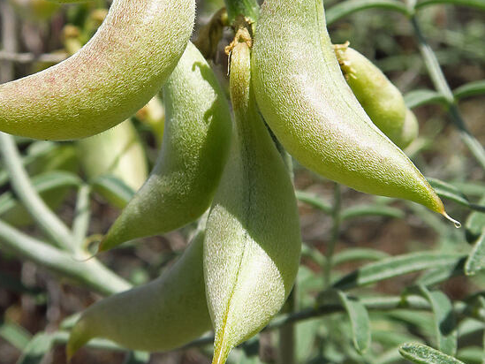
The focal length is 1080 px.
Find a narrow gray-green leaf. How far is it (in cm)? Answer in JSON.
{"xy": [396, 268], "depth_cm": 12.9}
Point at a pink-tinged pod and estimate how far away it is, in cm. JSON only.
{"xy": [318, 78], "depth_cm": 10.0}
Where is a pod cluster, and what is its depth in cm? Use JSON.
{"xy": [200, 115], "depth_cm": 11.0}
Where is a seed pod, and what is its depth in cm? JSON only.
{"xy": [248, 224], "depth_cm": 10.2}
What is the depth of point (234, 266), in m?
0.100
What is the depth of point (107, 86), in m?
0.096
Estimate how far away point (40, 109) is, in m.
0.095
